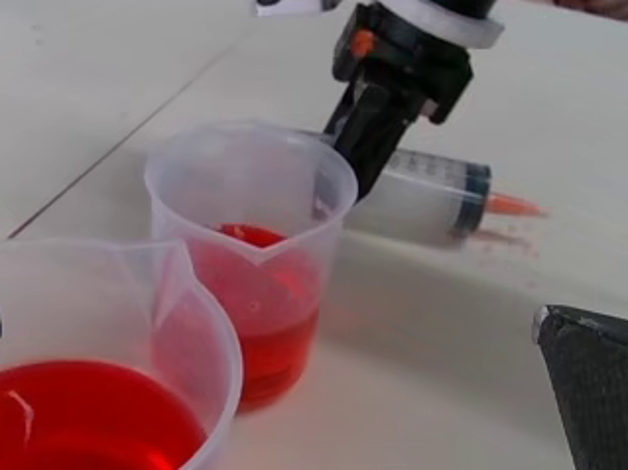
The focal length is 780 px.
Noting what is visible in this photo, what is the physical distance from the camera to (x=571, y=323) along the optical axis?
3.85 inches

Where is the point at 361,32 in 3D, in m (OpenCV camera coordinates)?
(0.019, -0.087, 0.345)

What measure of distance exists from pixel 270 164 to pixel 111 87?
219 mm

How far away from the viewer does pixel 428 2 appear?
12.95 inches

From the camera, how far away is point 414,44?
13.27 inches

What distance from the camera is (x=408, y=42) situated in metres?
0.337

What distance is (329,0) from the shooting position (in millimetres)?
352

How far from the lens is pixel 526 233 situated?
0.418m

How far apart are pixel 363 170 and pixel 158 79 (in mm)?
195

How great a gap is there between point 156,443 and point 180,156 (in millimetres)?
114

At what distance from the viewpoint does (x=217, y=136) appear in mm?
299

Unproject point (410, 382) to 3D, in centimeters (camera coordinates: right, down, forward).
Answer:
(3.8, 6.0, 32.2)

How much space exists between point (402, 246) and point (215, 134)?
0.130m

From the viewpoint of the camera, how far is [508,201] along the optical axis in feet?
1.441

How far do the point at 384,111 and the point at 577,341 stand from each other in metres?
0.259

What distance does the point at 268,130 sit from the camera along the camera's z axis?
11.72 inches

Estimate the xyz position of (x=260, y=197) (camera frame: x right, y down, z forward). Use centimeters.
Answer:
(-2.2, -1.5, 31.2)
